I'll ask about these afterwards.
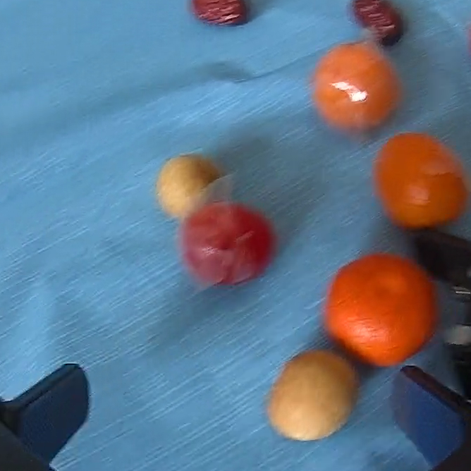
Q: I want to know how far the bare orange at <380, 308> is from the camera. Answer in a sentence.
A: The distance from the camera to the bare orange at <380, 308> comes out to 6.0 inches.
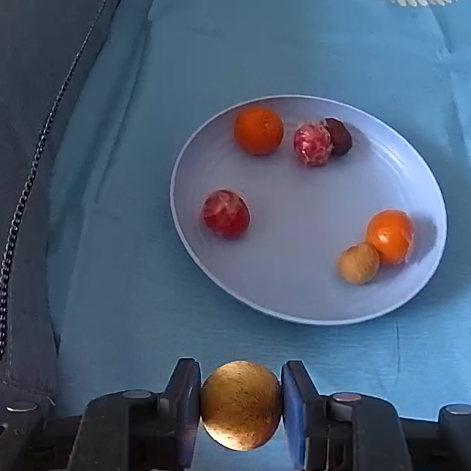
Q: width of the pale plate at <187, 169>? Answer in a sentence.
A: The physical width of the pale plate at <187, 169> comes out to 7.9 inches.
